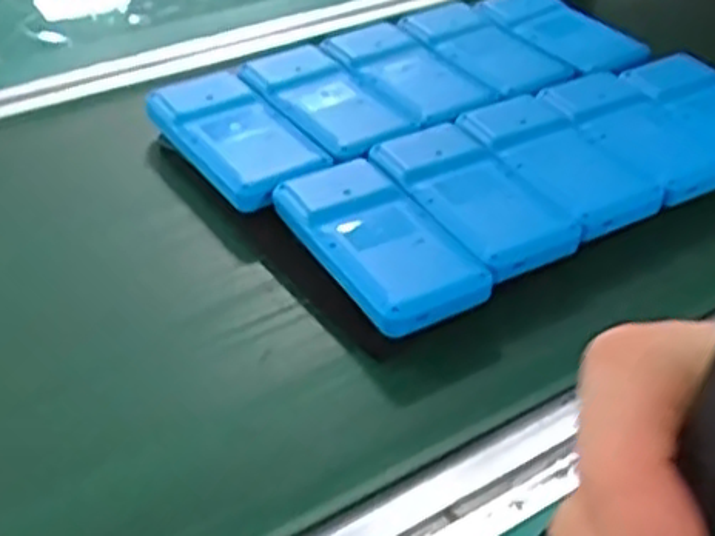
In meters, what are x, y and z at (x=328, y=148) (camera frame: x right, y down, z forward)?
(-0.019, -0.078, 0.596)

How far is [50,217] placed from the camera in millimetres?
601

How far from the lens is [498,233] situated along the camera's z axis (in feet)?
1.712

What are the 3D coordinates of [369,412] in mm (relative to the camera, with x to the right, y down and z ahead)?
(6, 71, 451)

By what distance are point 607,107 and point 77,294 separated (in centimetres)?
37.2

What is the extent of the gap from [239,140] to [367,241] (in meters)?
0.139

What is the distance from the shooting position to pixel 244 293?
0.518 metres

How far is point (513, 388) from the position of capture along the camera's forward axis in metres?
0.455

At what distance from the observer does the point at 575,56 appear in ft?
2.287

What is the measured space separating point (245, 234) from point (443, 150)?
0.451ft

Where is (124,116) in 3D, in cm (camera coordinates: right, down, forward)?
(-15.8, -10.3, 62.6)

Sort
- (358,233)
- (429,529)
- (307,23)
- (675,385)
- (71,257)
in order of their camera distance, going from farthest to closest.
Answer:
(307,23)
(71,257)
(358,233)
(429,529)
(675,385)

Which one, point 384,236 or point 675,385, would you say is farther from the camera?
point 384,236

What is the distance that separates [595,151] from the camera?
0.592 meters

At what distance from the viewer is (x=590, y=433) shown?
13.7cm

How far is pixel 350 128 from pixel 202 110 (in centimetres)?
10.0

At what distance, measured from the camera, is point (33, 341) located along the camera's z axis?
52.0 cm

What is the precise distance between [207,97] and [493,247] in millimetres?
235

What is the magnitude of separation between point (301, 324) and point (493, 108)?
22.9 centimetres

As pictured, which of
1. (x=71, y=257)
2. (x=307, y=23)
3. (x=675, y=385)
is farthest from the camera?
(x=307, y=23)

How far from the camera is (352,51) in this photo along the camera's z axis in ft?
2.259

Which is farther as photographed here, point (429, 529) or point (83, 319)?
point (83, 319)

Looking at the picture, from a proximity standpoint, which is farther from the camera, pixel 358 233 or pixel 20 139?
pixel 20 139
